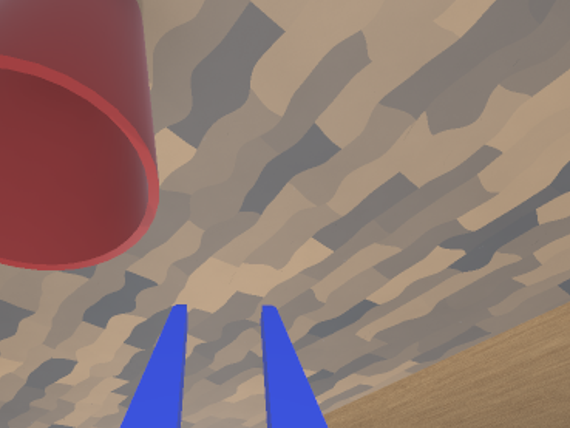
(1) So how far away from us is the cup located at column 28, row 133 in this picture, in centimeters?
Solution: 16.2 cm
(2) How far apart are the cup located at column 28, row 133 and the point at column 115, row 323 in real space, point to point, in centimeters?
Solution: 22.4 cm
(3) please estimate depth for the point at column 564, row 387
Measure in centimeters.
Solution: 231.5 cm
